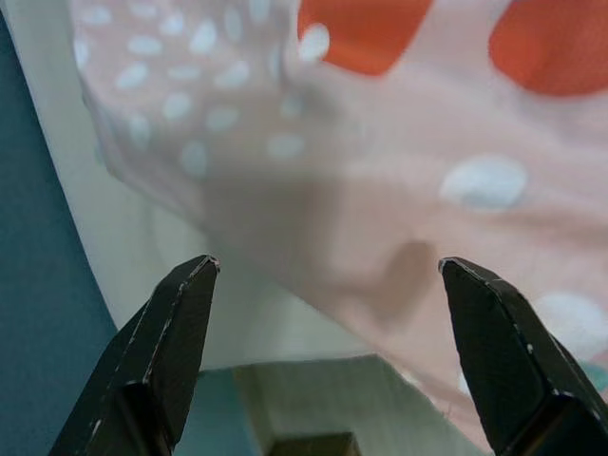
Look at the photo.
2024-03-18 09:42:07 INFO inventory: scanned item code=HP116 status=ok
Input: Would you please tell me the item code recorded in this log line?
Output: HP116
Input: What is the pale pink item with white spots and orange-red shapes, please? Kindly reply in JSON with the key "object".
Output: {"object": "patterned fabric"}
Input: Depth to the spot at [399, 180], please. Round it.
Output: ~0.13 m
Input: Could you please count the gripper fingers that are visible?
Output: Two gripper fingers
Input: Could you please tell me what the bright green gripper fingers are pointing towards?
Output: The gripper fingers are actually black, and they point towards a pale pink fabric with white spots.
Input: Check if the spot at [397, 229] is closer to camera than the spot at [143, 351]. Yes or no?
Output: No
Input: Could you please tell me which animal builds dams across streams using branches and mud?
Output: The beaver
